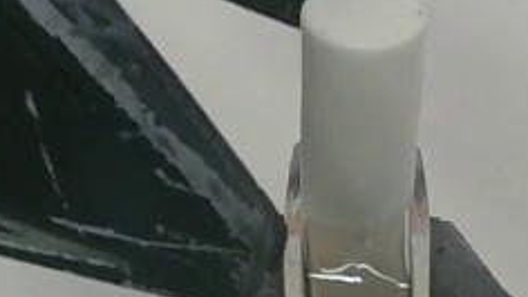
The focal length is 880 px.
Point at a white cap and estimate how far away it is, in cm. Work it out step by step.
Pixel: (361, 25)
Edges: (303, 103), (419, 103)
Apparent span = 419 - 303 = 116 px
Actual span ≈ 1.5 cm
Depth = focal length × actual span / apparent span = 880 × 1.5 / 116 = 11.4 cm
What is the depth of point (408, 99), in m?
0.11
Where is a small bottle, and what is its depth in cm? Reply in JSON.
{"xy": [356, 202], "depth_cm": 11.6}
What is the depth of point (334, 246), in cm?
11.9
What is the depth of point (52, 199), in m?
0.09
